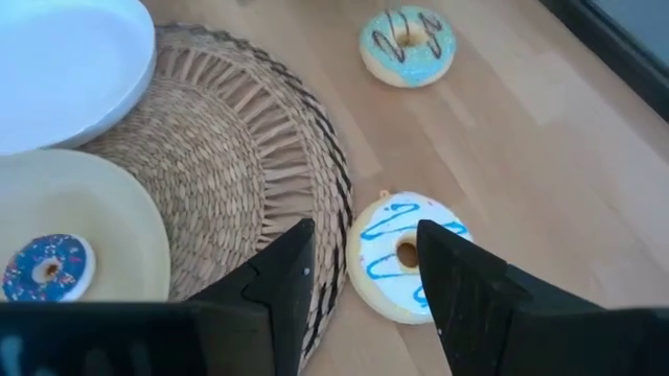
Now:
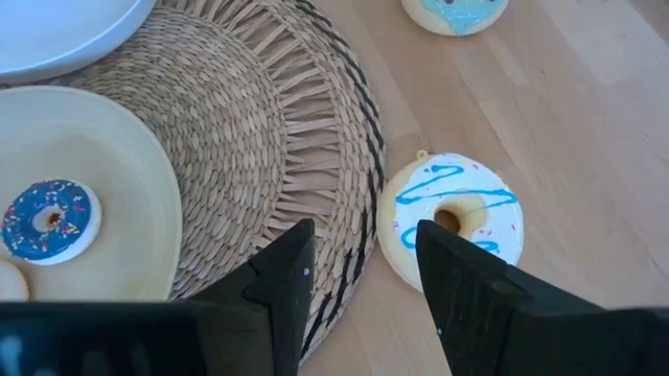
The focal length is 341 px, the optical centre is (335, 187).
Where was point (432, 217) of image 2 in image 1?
[394, 250]
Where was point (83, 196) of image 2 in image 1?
[79, 248]
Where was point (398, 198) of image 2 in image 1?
[363, 235]
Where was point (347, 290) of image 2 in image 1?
[322, 322]
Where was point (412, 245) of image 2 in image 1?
[377, 275]
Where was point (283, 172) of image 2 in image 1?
[262, 216]
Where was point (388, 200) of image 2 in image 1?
[355, 236]
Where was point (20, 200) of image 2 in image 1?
[21, 254]
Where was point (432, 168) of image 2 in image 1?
[391, 207]
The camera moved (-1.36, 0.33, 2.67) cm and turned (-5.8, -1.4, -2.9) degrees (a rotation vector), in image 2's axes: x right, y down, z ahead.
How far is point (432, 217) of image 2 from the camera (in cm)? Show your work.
Same point in image 1: (394, 250)
Lens distortion: small
Without the rotation = (394, 250) rotated by (5.8, 1.4, 2.9) degrees = (399, 218)
Parallax in x = 399 - 432 = -33 px
Pixels from centre = 399 - 335 = 64 px
Depth = (focal length × move right - pixels from centre × move ahead) / parallax = (341 × (-1.36) - 64 × 2.67) / (-33) = (-463.76 - 170.88) / (-33) = -634.64 / (-33) = 19.2 cm
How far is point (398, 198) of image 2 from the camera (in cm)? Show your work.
Same point in image 1: (363, 235)
Lens distortion: small
Without the rotation = (363, 235) rotated by (5.8, 1.4, 2.9) degrees = (370, 202)
Parallax in x = 370 - 398 = -28 px
Pixels from centre = 370 - 335 = 35 px
Depth = (focal length × move right - pixels from centre × move ahead) / parallax = (341 × (-1.36) - 35 × 2.67) / (-28) = (-463.76 - 93.45) / (-28) = -557.21 / (-28) = 19.9 cm
